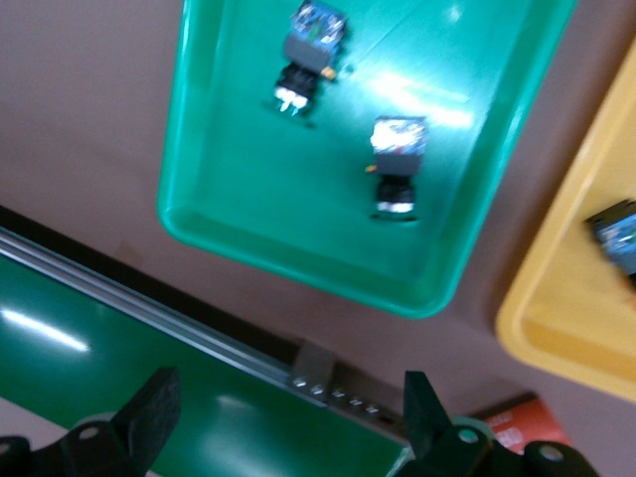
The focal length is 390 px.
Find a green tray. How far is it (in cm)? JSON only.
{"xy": [229, 200], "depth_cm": 33.5}
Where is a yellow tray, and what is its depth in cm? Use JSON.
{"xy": [566, 319], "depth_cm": 30.8}
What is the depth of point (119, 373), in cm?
32.3
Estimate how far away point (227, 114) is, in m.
0.315
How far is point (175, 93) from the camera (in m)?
0.292
